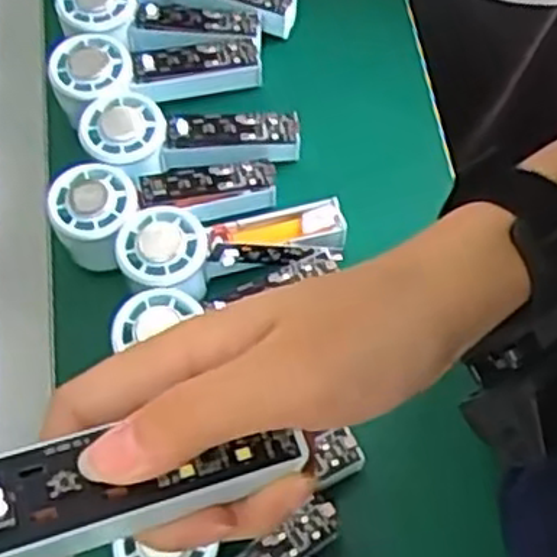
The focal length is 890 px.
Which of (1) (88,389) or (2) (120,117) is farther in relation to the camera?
(2) (120,117)

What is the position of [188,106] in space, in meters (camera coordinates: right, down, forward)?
(-0.067, -0.129, 0.665)

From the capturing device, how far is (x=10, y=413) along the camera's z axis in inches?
28.28

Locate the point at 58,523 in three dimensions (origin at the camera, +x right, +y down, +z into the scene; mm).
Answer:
(-54, 60, 227)

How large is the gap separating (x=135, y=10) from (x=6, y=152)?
0.150 m

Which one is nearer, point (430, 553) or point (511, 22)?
point (430, 553)

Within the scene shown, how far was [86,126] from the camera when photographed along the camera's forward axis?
0.600 m

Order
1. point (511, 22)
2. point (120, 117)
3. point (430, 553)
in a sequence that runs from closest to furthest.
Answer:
point (430, 553) → point (120, 117) → point (511, 22)

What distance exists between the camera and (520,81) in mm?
787

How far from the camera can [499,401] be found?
0.288m

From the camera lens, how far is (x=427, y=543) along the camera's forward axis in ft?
1.742

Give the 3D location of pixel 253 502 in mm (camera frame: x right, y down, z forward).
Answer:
(-7, 64, 257)

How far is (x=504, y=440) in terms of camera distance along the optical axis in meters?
0.290

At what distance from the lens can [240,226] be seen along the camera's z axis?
1.903ft

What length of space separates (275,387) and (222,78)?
0.463 meters

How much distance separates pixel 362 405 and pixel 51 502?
82mm

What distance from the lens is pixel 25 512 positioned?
0.226 metres

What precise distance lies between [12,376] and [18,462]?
1.672 ft

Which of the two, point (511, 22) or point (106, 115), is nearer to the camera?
point (106, 115)

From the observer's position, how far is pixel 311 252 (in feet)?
1.905

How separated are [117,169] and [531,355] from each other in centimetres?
37.0

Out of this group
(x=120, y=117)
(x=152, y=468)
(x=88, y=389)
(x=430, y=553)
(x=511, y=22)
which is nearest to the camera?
(x=152, y=468)

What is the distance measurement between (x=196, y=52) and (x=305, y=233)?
0.531 ft
